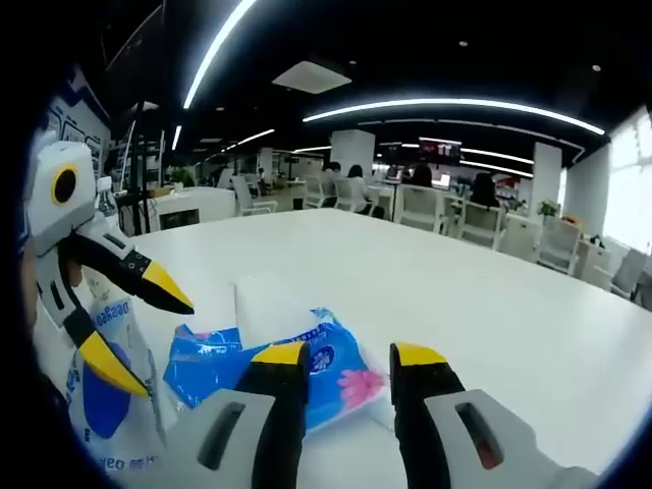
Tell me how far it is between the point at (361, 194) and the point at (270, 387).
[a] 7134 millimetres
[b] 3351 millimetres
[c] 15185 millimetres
b
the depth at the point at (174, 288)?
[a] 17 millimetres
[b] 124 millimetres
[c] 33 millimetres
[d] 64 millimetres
b
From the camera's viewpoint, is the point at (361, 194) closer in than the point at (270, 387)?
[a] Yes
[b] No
b
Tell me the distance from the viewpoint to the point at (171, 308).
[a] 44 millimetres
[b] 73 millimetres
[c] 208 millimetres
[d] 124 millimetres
d
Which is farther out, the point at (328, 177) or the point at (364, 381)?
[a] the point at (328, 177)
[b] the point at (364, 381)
a
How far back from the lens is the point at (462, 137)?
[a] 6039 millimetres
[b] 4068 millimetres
b
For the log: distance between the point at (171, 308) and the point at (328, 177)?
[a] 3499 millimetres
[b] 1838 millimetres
a
